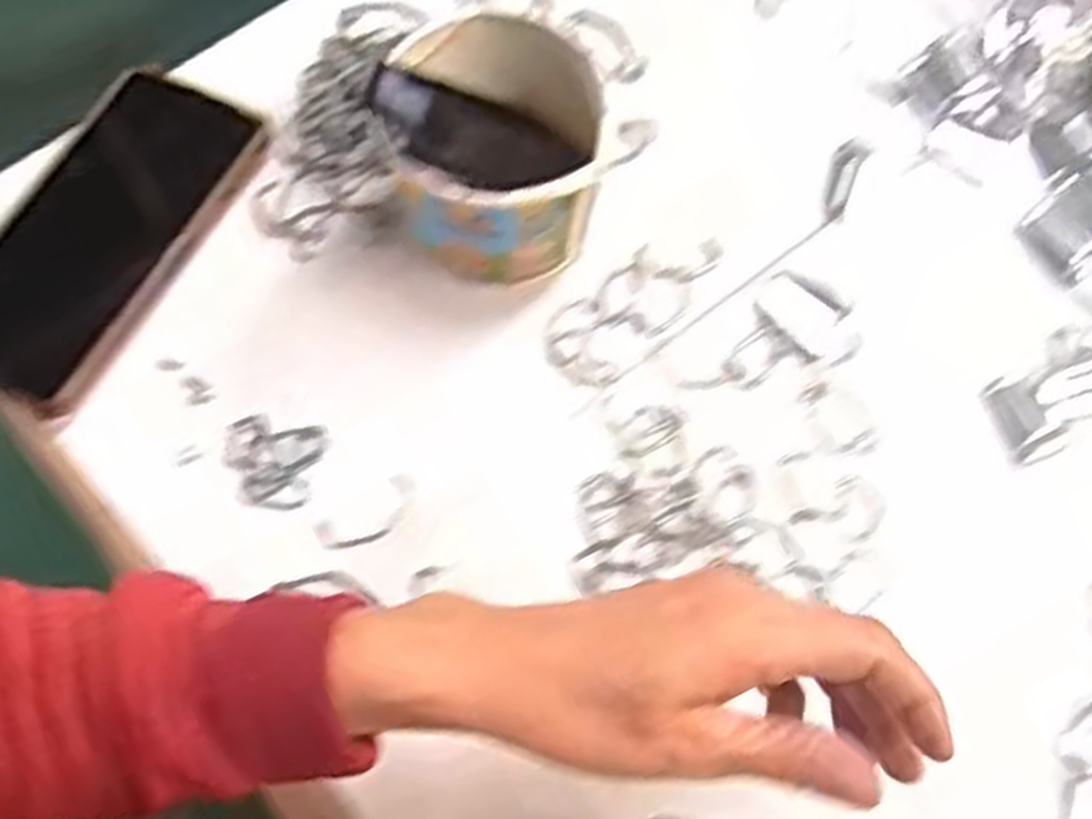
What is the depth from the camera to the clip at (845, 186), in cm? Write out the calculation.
Edges: (859, 142), (824, 221)
Actual span parallel to the image plane ~ 4.0 cm
Span in pixels = sqrt((859 - 824)**2 + (221 - 142)**2) = 86 px
Focal length ~ 1120 px
Distance = focal length * actual span / span in pixels = 1120 * 4.0 / 86 = 52.1 cm
